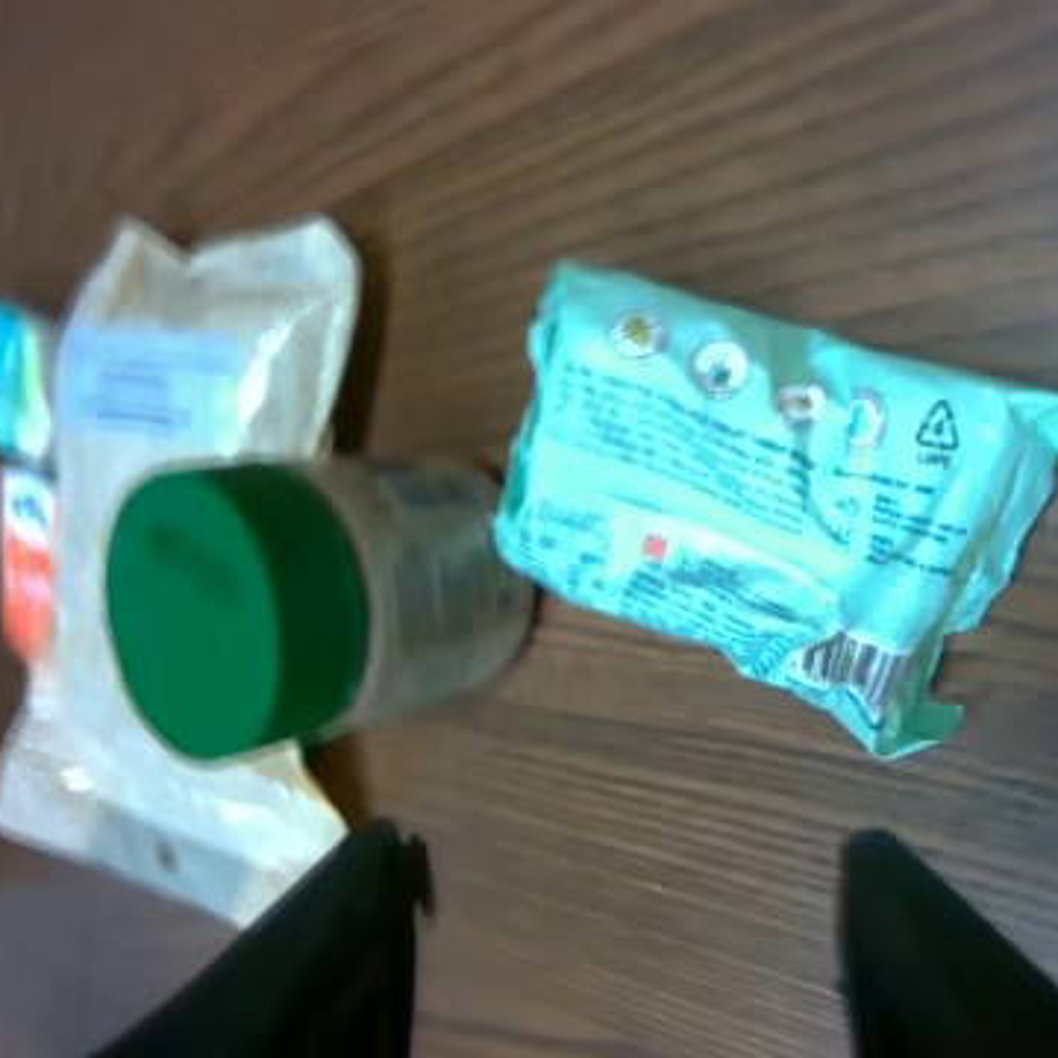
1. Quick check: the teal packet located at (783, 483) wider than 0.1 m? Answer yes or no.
no
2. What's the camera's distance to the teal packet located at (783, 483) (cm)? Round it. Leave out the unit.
19
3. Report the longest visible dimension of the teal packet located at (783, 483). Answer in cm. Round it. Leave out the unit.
11
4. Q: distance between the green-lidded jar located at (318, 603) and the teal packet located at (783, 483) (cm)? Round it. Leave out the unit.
10
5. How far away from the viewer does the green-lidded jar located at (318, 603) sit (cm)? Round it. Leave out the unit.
19
